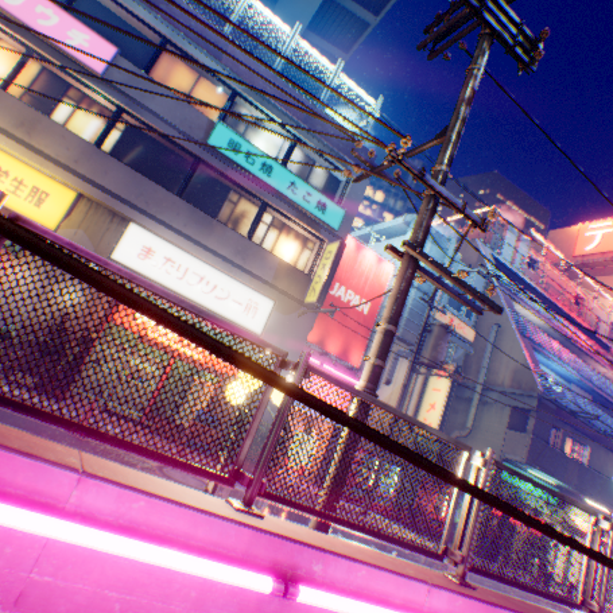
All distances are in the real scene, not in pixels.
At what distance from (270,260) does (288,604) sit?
12.4 meters

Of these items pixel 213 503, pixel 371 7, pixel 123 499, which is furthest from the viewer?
pixel 371 7

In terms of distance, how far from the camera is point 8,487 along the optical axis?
2.35m

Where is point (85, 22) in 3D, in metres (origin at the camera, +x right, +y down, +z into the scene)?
(-7.00, -9.01, 12.64)

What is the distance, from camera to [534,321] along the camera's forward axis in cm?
2870

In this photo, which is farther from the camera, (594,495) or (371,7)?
(371,7)

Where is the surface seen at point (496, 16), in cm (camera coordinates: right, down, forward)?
(279, -429, 625)

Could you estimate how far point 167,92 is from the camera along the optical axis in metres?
13.3

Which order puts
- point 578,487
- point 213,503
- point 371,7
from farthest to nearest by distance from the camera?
point 371,7, point 578,487, point 213,503

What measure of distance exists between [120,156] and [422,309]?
560 inches

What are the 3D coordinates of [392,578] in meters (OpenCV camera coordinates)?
(0.68, 2.16, 3.67)

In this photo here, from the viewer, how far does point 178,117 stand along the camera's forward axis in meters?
13.4

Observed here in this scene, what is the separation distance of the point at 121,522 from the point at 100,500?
19 cm

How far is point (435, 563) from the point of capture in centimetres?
1369

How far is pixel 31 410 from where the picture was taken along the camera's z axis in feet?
9.27

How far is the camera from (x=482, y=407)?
72.9ft

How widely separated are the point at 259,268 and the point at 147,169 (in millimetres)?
4918

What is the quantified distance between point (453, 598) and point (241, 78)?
15449 millimetres

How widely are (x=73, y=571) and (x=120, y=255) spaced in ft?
37.1

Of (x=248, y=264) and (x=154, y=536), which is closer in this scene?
(x=154, y=536)

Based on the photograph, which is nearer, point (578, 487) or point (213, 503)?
point (213, 503)

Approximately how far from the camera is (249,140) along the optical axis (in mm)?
15370

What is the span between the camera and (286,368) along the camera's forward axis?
3688mm
